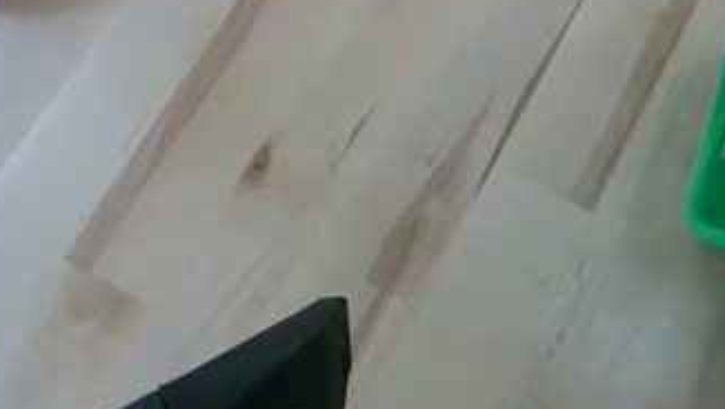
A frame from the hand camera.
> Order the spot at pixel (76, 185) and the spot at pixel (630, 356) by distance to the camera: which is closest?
spot at pixel (630, 356)
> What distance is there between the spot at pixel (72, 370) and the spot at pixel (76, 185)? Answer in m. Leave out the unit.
0.072
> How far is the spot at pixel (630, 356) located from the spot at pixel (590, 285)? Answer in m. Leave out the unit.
0.030
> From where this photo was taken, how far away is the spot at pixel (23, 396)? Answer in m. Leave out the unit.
0.297
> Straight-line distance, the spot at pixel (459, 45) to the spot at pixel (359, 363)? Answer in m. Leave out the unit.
0.134
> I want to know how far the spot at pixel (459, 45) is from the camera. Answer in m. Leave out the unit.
0.299
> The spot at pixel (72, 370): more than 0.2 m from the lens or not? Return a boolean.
true
